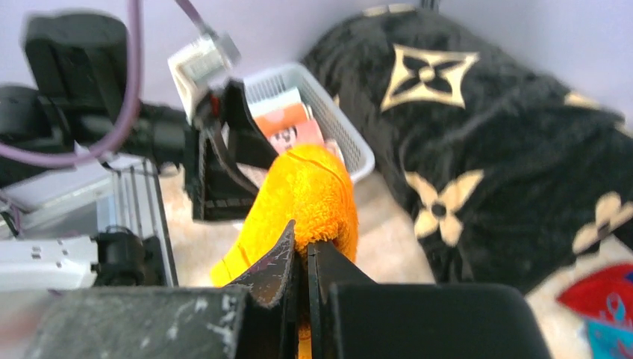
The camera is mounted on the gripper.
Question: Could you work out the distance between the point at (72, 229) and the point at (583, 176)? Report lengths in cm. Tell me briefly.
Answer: 90cm or so.

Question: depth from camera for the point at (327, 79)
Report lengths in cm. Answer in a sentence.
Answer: That's 65cm.

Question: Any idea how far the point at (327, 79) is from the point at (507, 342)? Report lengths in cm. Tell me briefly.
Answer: ~66cm

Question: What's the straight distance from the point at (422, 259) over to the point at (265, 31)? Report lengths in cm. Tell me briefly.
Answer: Approximately 53cm.

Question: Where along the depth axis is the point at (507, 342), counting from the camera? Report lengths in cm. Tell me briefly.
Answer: Somewhere near 3cm.

